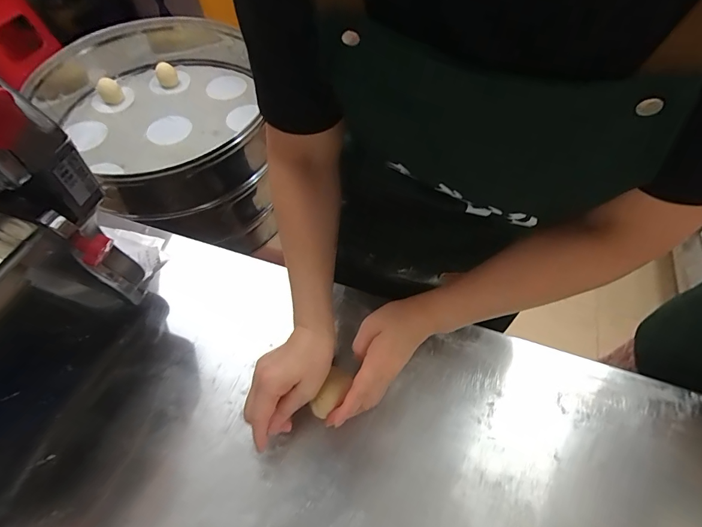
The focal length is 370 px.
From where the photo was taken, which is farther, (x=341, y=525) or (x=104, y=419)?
(x=104, y=419)

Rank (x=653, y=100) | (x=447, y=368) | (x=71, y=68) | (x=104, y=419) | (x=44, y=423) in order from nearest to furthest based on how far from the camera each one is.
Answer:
(x=653, y=100) < (x=447, y=368) < (x=44, y=423) < (x=104, y=419) < (x=71, y=68)

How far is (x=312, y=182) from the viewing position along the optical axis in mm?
382

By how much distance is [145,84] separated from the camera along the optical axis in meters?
0.893

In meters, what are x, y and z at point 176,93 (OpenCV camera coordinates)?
(-0.419, -0.407, 0.893)

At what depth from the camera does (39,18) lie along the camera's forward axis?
1591 mm

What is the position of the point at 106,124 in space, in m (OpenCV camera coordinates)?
(-0.547, -0.310, 0.833)

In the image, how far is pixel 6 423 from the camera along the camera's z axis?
0.500m

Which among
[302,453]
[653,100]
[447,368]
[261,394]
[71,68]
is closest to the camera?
[653,100]

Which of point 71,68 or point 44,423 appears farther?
point 71,68

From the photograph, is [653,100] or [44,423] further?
[44,423]

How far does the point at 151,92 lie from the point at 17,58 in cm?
116.2

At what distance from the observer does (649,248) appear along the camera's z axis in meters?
0.306

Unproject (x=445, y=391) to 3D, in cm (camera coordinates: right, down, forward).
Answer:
(11.6, 15.7, 45.6)

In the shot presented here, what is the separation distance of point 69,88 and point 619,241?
108.8 centimetres

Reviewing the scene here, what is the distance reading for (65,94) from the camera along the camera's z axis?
0.838 m

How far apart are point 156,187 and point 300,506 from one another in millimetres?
602

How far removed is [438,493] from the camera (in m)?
0.397

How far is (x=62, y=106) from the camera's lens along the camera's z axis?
0.820 metres

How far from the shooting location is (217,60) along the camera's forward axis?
3.115 feet

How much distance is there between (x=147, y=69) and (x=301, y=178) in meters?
0.830

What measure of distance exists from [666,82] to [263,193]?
75.8cm

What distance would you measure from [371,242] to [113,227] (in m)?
0.387
